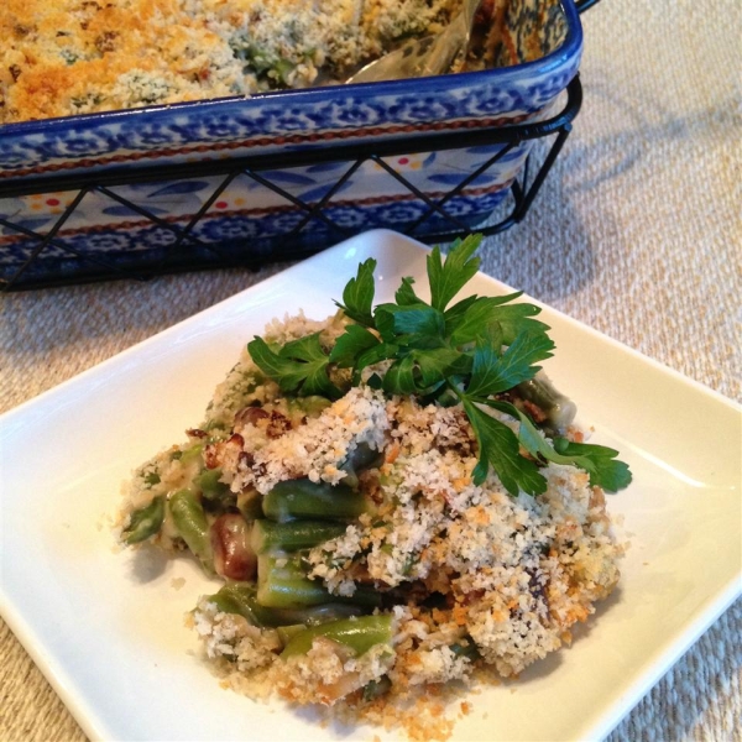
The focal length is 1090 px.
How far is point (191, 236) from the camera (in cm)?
31.5
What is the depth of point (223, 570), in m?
0.24
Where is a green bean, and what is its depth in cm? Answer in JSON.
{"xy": [276, 616], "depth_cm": 23.0}
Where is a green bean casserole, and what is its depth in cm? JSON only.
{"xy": [386, 503], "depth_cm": 22.9}
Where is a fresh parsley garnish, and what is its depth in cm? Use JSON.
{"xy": [448, 365], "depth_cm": 23.8}
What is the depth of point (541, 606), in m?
0.22
